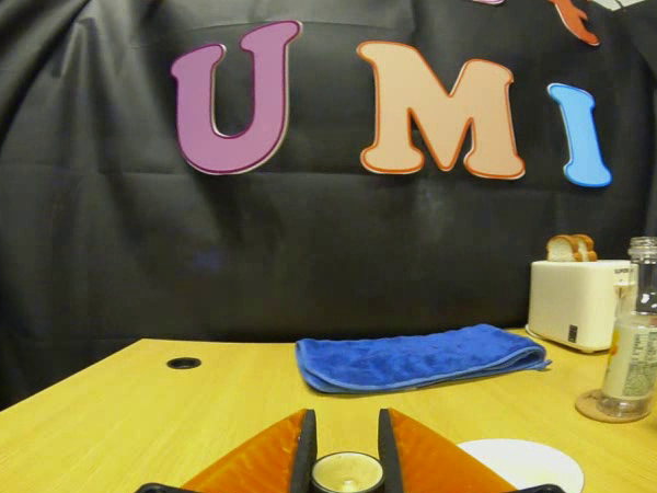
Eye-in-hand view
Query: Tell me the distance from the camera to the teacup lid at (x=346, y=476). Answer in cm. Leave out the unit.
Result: 8.9
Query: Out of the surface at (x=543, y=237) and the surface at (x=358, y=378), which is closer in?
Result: surface at (x=358, y=378)
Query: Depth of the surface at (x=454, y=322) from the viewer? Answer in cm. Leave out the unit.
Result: 62.7
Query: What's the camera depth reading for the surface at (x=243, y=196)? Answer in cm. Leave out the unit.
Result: 59.1
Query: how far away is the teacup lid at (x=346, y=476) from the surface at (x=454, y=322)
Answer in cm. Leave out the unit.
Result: 59.4
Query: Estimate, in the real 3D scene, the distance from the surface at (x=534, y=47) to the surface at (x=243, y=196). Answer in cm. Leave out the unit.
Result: 76.3
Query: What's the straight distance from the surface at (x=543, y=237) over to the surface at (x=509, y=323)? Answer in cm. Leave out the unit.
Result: 21.3
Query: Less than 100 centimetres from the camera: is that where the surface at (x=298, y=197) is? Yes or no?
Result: yes
